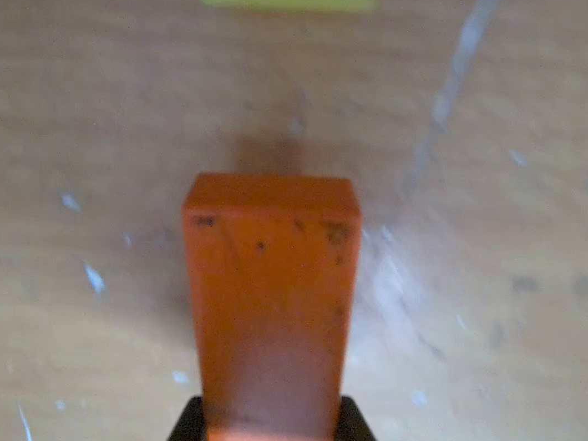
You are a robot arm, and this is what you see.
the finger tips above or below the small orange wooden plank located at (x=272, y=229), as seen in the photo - below
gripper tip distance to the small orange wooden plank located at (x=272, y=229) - 0.06 meters
